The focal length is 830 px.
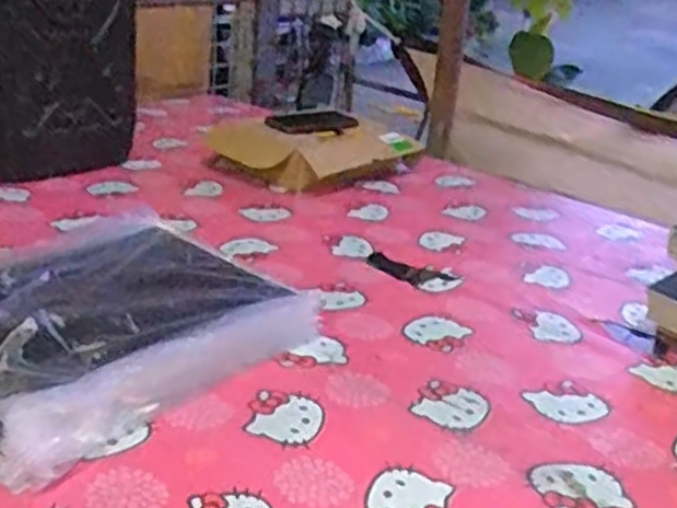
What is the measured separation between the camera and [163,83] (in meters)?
1.887

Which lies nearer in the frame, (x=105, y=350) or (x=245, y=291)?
(x=105, y=350)

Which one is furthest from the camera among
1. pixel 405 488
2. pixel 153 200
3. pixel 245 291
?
pixel 153 200

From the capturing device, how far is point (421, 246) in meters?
1.215

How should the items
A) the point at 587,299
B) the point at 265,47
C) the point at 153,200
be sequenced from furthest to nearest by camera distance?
1. the point at 265,47
2. the point at 153,200
3. the point at 587,299

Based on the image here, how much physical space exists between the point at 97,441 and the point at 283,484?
6.37 inches

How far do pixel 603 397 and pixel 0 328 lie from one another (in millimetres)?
599

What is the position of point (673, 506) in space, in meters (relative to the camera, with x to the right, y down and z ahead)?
(0.287, 0.216, 0.706)

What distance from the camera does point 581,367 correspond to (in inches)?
36.60

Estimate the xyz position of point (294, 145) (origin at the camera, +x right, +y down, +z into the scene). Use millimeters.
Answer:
(-73, -182, 1383)

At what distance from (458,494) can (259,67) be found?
1.715 m

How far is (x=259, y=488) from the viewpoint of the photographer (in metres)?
0.683

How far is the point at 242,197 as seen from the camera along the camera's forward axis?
136.4cm

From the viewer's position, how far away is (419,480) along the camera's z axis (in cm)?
71.3

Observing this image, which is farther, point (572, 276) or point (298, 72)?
point (298, 72)

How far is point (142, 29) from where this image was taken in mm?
1668

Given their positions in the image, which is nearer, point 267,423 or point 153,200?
point 267,423

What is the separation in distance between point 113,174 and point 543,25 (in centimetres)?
158.5

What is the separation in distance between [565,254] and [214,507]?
0.755 meters

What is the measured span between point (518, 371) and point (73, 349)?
1.517ft

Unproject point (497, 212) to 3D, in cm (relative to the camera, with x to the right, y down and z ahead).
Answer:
(26.6, -6.9, 138.8)

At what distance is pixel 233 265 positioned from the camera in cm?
102.4

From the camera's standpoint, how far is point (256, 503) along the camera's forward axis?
0.667 meters
